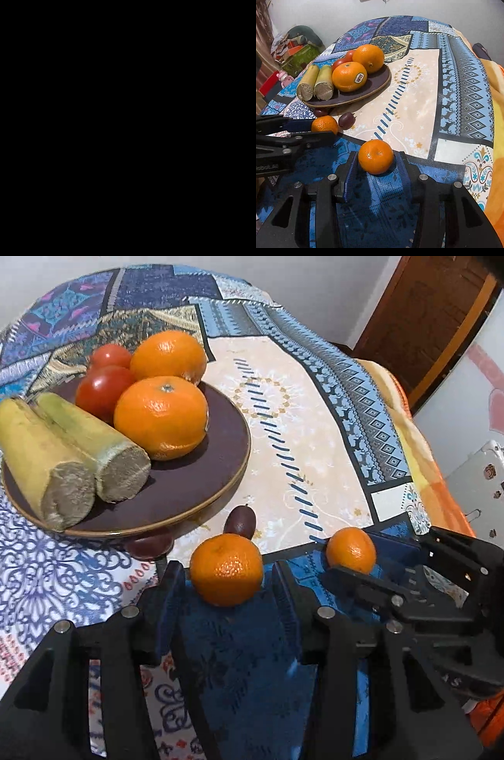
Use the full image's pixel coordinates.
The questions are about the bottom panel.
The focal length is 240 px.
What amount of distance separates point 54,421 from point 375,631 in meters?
0.193

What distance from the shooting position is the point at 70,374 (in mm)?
177

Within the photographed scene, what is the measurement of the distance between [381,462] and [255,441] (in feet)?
0.414

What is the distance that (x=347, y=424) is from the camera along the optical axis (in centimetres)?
20.8

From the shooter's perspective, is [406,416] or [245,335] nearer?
[406,416]

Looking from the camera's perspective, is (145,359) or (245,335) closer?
(145,359)

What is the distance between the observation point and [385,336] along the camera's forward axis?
4.385 feet

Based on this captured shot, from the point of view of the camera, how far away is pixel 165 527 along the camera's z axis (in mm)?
122

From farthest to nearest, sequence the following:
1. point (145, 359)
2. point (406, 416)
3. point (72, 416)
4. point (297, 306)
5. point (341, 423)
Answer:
point (297, 306) → point (406, 416) → point (341, 423) → point (145, 359) → point (72, 416)

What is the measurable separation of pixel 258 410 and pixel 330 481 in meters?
0.091

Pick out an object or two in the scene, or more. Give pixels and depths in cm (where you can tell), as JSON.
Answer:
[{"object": "wooden door", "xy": [422, 302]}, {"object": "dark plate", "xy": [221, 457], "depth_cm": 16.0}, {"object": "small mandarin", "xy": [226, 569], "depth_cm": 10.3}]

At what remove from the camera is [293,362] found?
0.768 feet

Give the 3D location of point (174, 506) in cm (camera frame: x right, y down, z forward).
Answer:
(-4.1, -0.1, 12.1)

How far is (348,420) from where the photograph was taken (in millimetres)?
209

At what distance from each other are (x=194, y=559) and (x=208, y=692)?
70 millimetres

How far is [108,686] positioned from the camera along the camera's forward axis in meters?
0.039

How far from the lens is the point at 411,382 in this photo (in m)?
1.337

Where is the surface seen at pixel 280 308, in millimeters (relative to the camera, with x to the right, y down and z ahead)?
(67, -386, 342)
